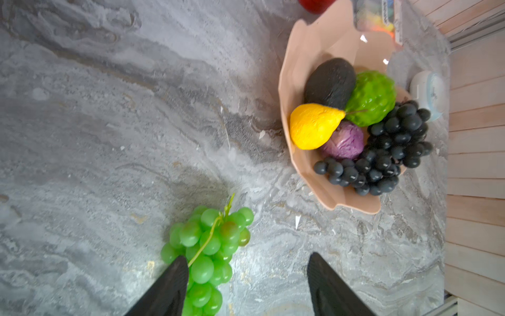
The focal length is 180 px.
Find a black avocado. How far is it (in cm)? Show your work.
Position in the image: (330, 84)
Edge pixels: (308, 78), (354, 86)
Span in pixels = √((354 - 308)² + (86 - 78)²) = 47 px
Physical span ≈ 5.9 cm
Distance = focal length · physical span / span in pixels = 180 · 5.9 / 47 = 22.6 cm
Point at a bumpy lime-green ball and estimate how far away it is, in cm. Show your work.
Position in the image: (370, 103)
Edge pixels: (352, 93), (393, 107)
Span in pixels = √((393 - 352)² + (107 - 93)²) = 43 px
Physical span ≈ 5.5 cm
Distance = focal length · physical span / span in pixels = 180 · 5.5 / 43 = 23.0 cm
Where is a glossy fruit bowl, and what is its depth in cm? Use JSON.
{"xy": [321, 41], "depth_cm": 23.9}
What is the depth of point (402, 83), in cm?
40.2
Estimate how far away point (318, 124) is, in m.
0.199
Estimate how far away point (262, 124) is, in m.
0.241
